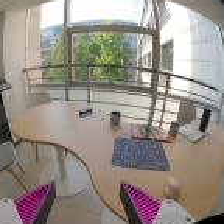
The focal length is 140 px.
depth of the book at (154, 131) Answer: 93.7 centimetres.
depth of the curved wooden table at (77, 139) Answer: 77.3 centimetres.
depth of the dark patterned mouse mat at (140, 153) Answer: 69.6 centimetres.
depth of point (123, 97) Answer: 231.1 centimetres.
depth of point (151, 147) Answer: 75.9 centimetres.
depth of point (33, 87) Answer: 252.7 centimetres.
